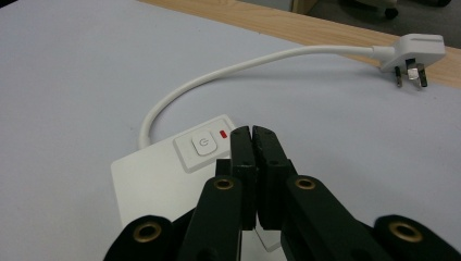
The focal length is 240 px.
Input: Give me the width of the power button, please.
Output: 1.2 centimetres
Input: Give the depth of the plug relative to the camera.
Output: 18.3 centimetres
